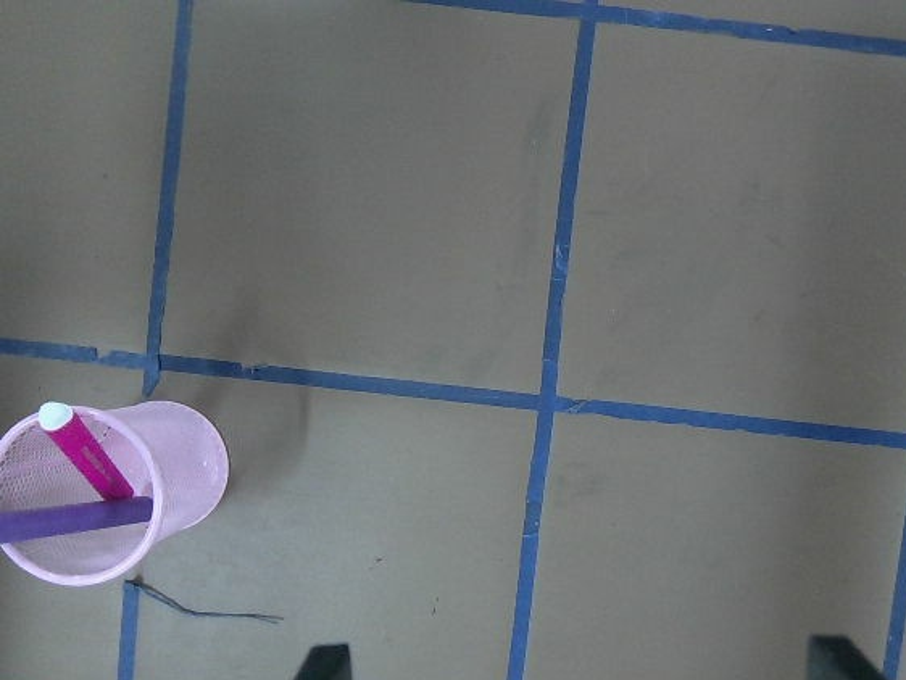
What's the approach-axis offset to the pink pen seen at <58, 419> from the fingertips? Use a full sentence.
In the pointing direction, the distance still to close between the jaws and the pink pen seen at <58, 419> is 19.9 cm.
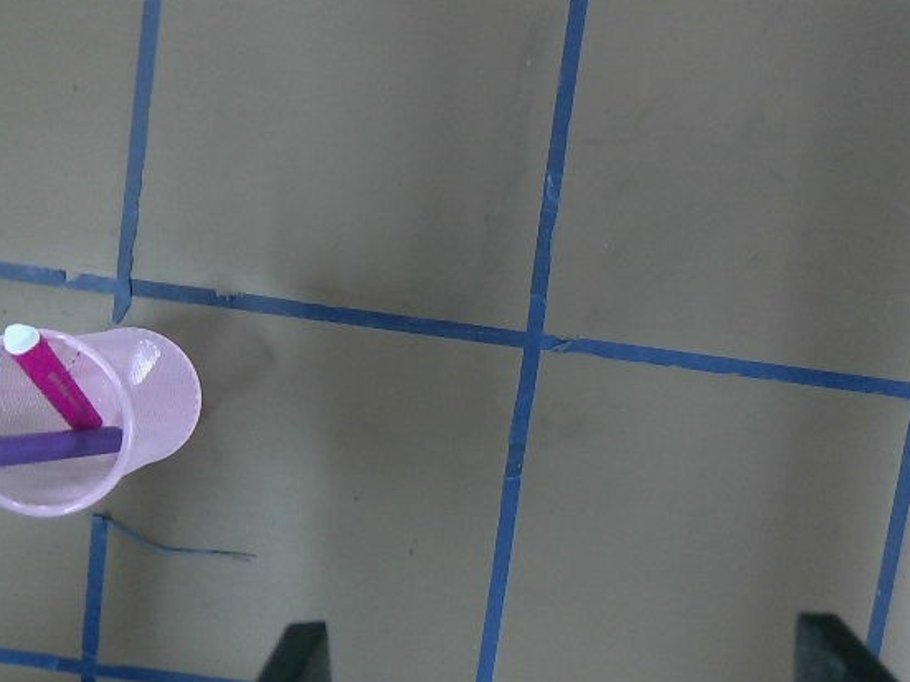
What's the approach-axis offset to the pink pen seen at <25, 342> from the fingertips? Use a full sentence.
In the pointing direction, the distance still to close between the jaws and the pink pen seen at <25, 342> is 19.3 cm.
